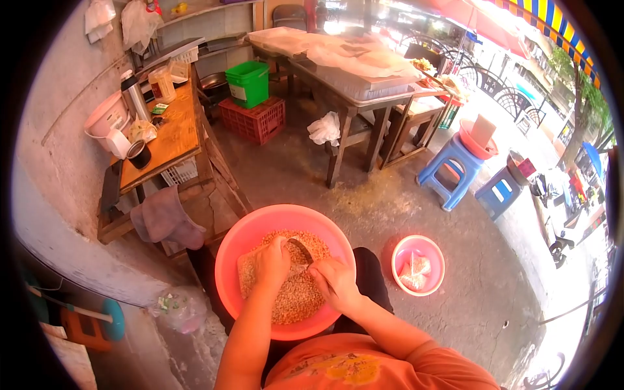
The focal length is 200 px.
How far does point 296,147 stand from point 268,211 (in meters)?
0.887

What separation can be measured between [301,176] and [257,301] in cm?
92.2

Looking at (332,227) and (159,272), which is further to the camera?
(159,272)

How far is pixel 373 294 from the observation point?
18.54 inches

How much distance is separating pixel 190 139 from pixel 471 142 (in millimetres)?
1271

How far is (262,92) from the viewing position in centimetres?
116.1

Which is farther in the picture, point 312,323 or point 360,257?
point 360,257

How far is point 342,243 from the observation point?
1.532ft

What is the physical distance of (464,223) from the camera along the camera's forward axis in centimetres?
109.9

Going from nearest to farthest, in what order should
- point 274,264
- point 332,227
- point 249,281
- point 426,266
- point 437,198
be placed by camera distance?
point 274,264 → point 249,281 → point 332,227 → point 426,266 → point 437,198

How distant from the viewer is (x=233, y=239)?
451 millimetres

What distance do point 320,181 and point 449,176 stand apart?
3.461 ft

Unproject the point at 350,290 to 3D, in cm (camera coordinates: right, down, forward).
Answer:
(6.1, 17.0, 32.8)

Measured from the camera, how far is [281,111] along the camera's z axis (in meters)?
1.298

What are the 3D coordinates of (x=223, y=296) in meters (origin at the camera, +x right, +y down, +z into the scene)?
(-0.206, 0.221, 0.368)

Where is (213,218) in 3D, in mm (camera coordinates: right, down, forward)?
(-561, 123, 984)

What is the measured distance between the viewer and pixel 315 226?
51.9cm

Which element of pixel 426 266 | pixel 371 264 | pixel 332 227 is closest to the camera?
pixel 332 227

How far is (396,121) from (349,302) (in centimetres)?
106.6

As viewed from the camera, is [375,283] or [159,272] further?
[159,272]

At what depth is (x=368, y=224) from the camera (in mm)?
1056

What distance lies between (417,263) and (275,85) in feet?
6.862

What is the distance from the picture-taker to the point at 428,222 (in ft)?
3.539
